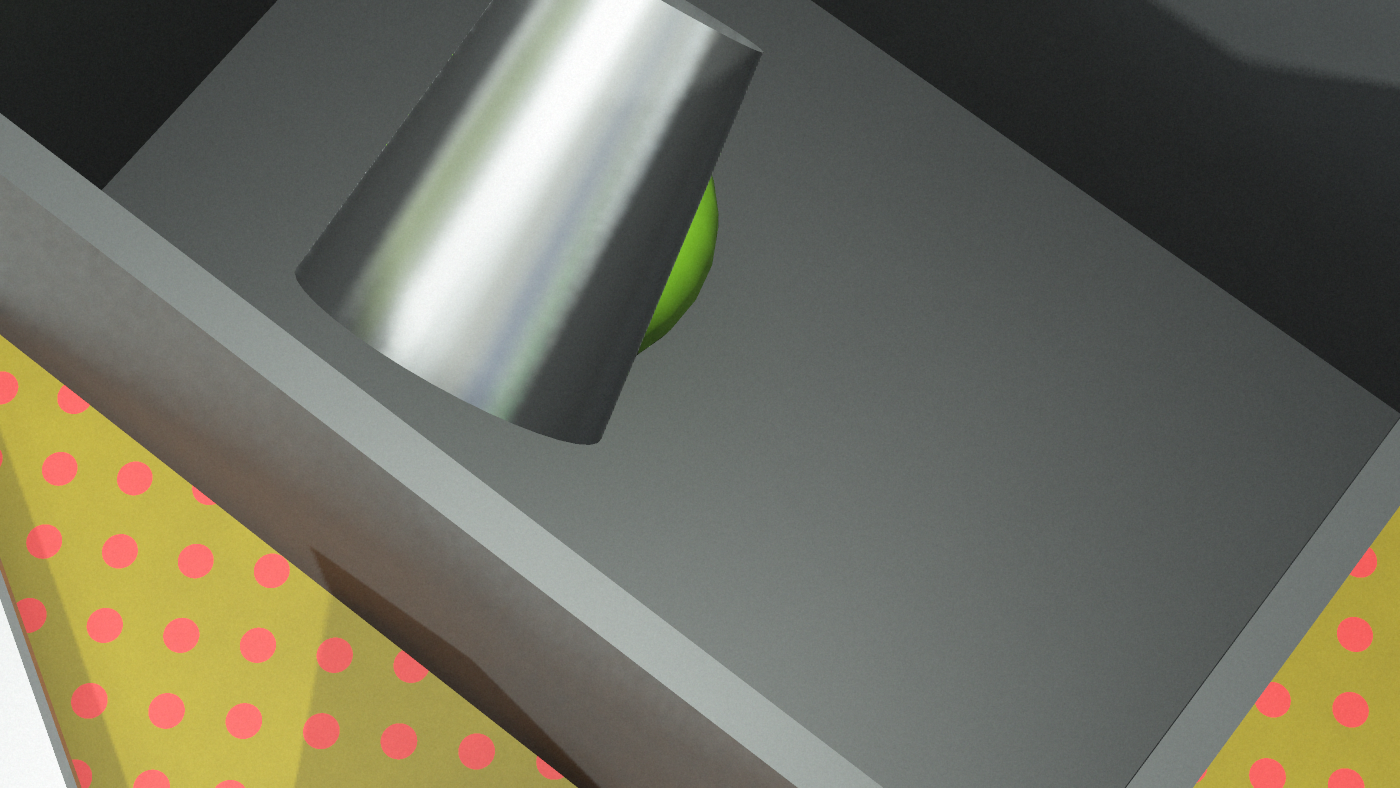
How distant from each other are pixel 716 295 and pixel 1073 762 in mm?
140

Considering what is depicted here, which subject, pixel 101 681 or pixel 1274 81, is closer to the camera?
pixel 1274 81

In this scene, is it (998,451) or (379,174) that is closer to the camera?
(379,174)

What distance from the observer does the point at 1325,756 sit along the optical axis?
0.663 metres

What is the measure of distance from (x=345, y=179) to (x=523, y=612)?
20.8 cm

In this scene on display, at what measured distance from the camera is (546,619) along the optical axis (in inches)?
20.36

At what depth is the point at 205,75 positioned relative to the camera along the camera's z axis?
71.2 cm

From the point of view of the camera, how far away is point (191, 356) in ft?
1.781

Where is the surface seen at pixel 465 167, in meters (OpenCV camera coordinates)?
(-0.046, -0.044, 0.563)

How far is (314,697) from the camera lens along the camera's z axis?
665 mm

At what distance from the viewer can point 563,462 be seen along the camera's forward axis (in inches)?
26.82

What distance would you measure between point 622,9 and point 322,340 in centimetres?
16.4

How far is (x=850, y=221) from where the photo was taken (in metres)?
0.702

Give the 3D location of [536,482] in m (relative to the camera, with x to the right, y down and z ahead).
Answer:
(-0.039, 0.021, 0.679)

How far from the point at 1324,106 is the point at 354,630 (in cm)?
25.1

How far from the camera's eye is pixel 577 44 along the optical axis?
55.9cm

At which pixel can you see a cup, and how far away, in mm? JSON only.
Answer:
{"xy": [537, 205], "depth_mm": 560}

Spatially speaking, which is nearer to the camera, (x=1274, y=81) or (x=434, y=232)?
(x=434, y=232)
